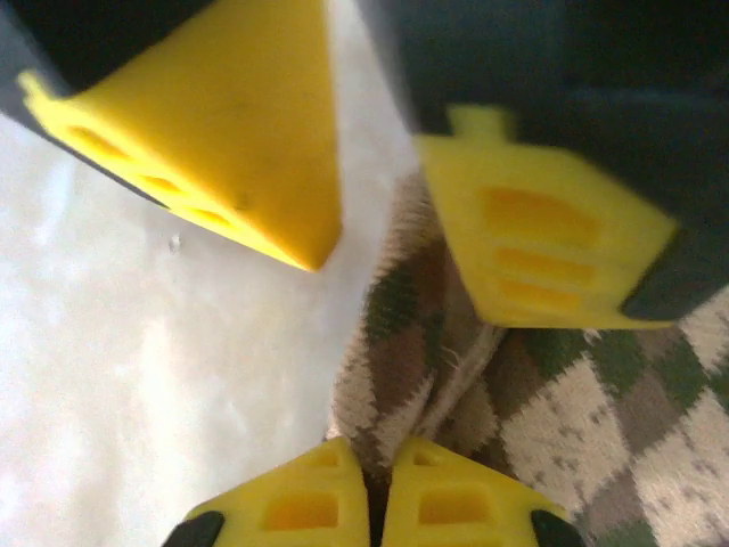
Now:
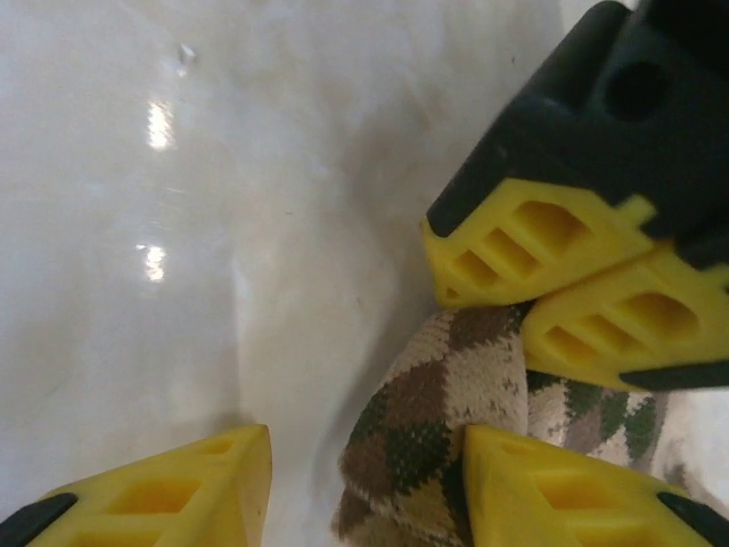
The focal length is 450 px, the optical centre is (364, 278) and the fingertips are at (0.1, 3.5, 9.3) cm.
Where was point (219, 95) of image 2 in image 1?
[203, 264]
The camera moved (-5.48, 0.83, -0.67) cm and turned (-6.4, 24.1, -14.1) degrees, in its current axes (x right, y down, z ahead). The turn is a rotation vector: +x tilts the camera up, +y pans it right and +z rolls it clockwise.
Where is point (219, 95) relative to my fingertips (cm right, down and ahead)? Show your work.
Match in image 1: (203, 264)
Lens distortion: small
Corrected for the turn = (203, 264) rotated by (6.4, -24.1, 14.1) degrees = (-51, 121)
Disparity in x = -51 - 219 = -270 px
Pixels from centre = -51 - 364 = -415 px
Depth = (focal length * move right - pixels from centre * move ahead) / disparity = (450 * (-5.48) - (-415) * (-0.67)) / (-270) = (-2466 - 278.05) / (-270) = -2744.05 / (-270) = 10.2 cm
Right of the camera = (x - centre x) * depth / focal length = (219 - 364) * 10.2 / 450 = -3.3 cm
Down from the camera = (y - centre y) * depth / focal length = (95 - 278) * 10.2 / 450 = -4.1 cm
From the fingertips = (right, down, depth) - fingertips = (-3.3, -4.1, 10.2) - (0.1, 3.5, 9.3) = (-3.4, -7.6, 0.9) cm
Is that point where the fingertips would close? no
